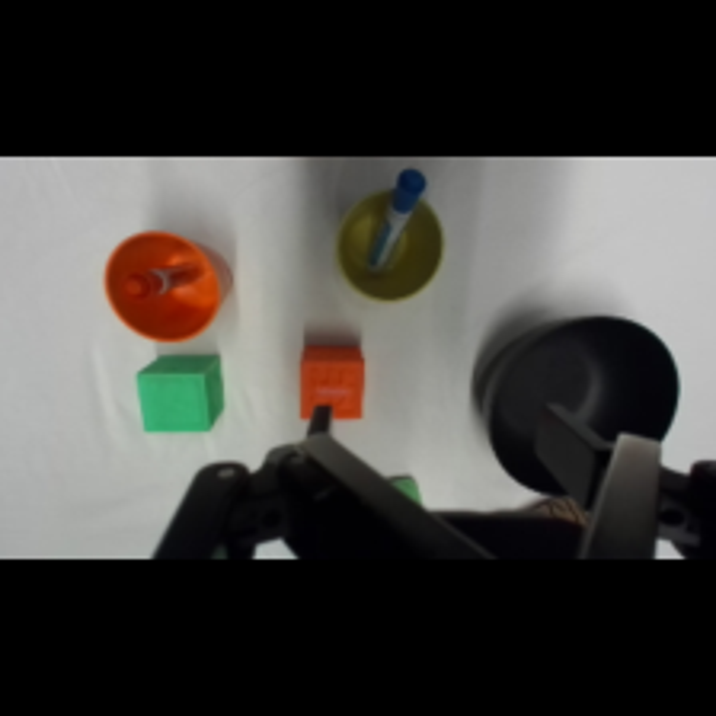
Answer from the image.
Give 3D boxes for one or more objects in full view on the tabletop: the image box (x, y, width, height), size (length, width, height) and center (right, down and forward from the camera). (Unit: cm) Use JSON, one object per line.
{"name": "orange cup", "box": [105, 230, 128, 112], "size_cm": [8.0, 7.6, 11.9], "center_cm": [-14.3, -5.6, 29.5]}
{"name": "green block", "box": [137, 355, 87, 77], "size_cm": [6.0, 5.7, 5.1], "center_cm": [-15.5, 2.7, 35.2]}

